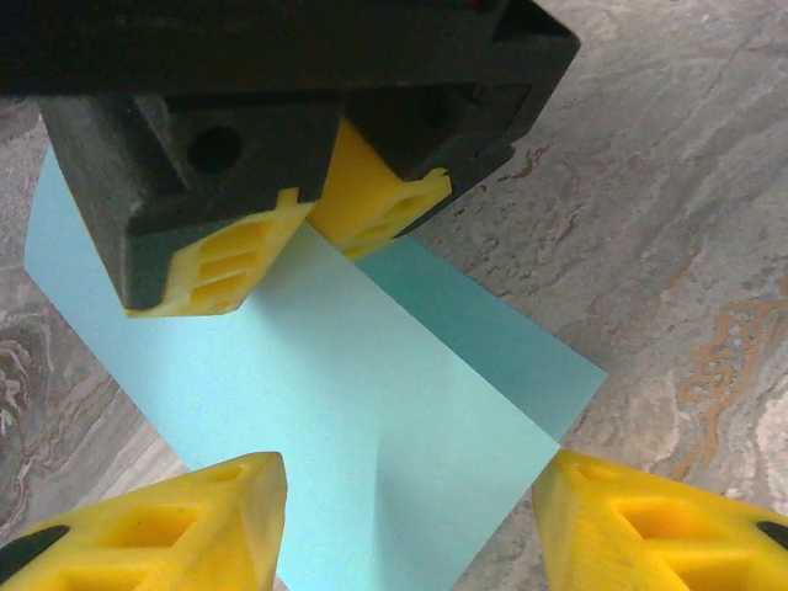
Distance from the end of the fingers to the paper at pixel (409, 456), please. 0.5 cm
